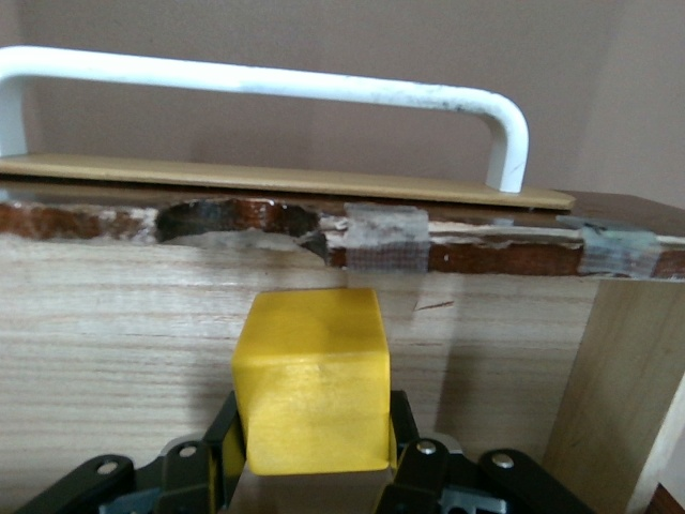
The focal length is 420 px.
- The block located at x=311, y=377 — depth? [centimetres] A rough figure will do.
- 13 cm.
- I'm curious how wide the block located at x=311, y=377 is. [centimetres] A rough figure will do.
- Maybe 5 cm.
